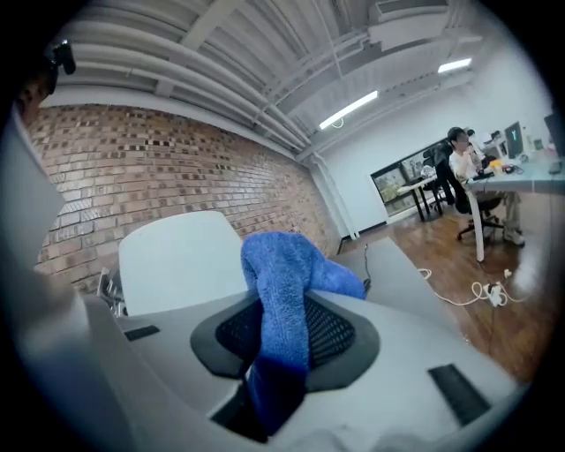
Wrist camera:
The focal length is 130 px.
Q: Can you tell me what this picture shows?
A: A fisheye view of an office-like room with a brick wall, where a blue cloth hangs over a black and grey device in the foreground and a person sits at a desk in the background.
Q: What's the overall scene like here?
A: It is an indoor workspace with a brick wall on one side, white walls on the other, a wooden-looking floor and pipes running along the ceiling. A person is sitting at a desk on the right, and a white cable lies on the floor nearby. Up close, a fuzzy blue cloth is draped over a grey and black object.
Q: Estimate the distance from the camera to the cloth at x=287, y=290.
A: About 0.08 metres
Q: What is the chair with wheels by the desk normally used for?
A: It is used for sitting at a desk while being able to roll around easily.
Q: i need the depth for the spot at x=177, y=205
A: About 0.68 metres
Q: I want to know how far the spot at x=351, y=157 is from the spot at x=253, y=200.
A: About 3.11 metres
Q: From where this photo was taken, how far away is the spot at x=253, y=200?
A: About 1.28 metres
